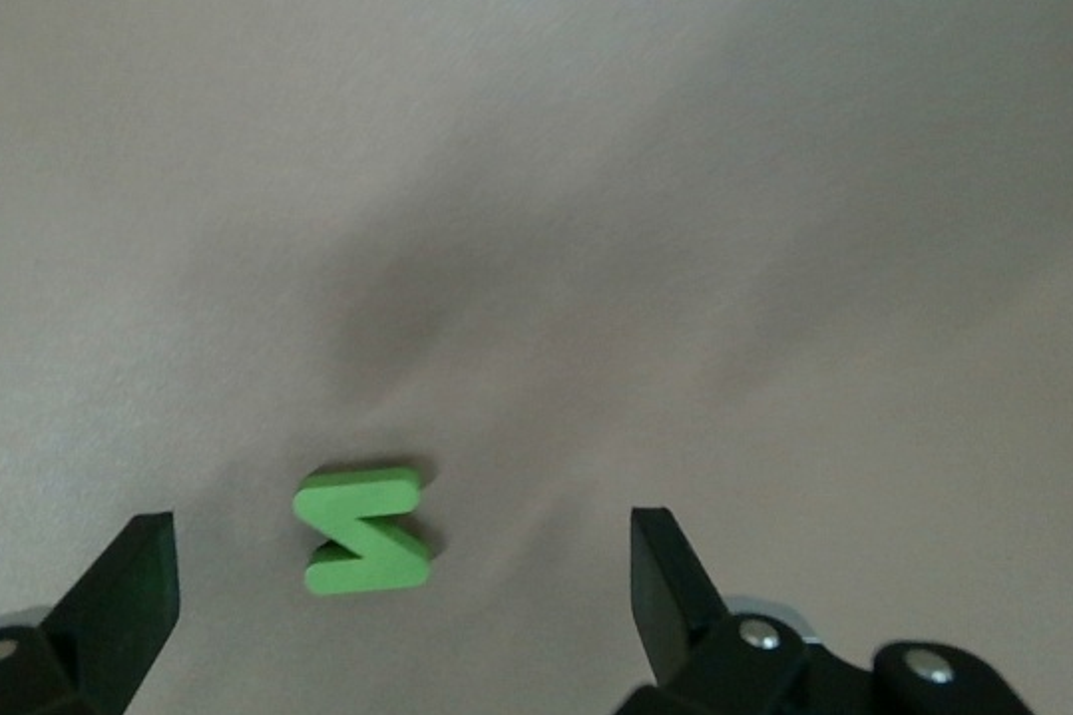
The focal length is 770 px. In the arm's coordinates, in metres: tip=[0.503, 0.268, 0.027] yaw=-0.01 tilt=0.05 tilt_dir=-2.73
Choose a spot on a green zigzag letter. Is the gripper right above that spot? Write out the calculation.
Green zigzag letter: pixel (373, 554)
Going straight down, the gripper lands at: (416, 459)
Offset right in the image ≈ -0.011 m
Offset up in the image ≈ -0.023 m
Image right, in the arm's axes = (cos(yaw), sin(yaw)) = (cos(-0.01), sin(-0.01)) = (1.000, -0.010)
Image up, in the arm's axes = (-sin(yaw), cos(yaw)) = (0.010, 1.000)
Move = offset right × image right + offset up × image up = -0.011 × (1.000, -0.010) + (-0.023) × (0.010, 1.000) = (-0.011, -0.023) m
New position = tip + move = (0.503, 0.268) + (-0.011, -0.023) = (0.492, 0.245) m
Length of the move = √((-0.011)² + (-0.023)²) = 0.025 m
Lined up (within 0.02 m)? 0.025 ≥ 0.02, so no
